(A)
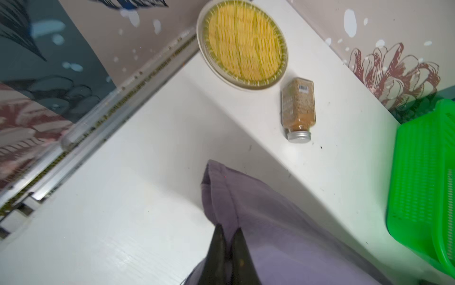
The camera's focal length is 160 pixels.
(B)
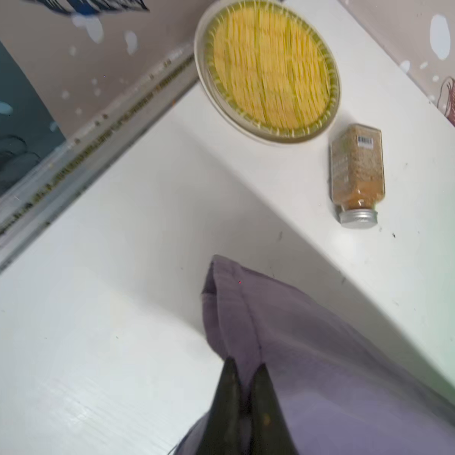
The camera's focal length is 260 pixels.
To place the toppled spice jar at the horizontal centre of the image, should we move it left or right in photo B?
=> left
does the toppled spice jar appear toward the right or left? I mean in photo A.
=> right
